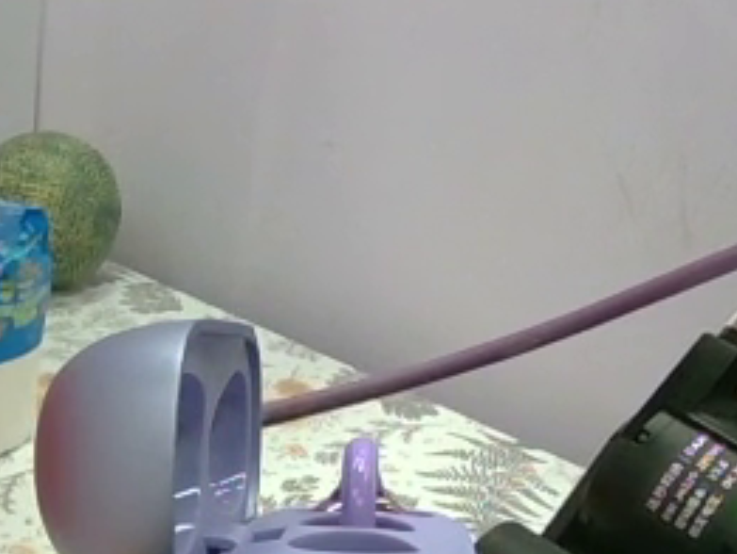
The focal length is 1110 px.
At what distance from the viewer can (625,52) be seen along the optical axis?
2.618 feet

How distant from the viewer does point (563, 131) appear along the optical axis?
0.830m

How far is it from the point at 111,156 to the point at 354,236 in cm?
25.2

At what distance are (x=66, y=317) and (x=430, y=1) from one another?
367mm

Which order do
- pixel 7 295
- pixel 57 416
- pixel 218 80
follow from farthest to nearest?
1. pixel 218 80
2. pixel 7 295
3. pixel 57 416

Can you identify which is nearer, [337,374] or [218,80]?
[337,374]

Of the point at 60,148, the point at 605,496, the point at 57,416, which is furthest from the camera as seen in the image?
the point at 60,148

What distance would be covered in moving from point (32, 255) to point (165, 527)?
594mm

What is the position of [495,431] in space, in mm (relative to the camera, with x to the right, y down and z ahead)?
(99, 120, 854)

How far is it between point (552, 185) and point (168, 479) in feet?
2.535

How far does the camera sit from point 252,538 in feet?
0.376

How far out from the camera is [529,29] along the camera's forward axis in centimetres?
82.6

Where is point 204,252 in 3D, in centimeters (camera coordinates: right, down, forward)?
(-14.6, -1.9, 100.1)

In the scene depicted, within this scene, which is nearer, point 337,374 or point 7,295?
point 7,295

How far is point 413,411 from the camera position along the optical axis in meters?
0.854

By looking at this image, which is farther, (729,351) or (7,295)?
(7,295)

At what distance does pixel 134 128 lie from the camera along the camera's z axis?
3.310 ft

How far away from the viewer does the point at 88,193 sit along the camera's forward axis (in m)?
0.877

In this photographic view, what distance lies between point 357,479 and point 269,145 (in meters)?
0.836

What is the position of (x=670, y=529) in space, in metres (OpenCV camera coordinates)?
(0.076, 0.064, 0.274)

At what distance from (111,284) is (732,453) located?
29.36 inches

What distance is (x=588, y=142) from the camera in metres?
0.823

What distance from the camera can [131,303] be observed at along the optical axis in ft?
3.033
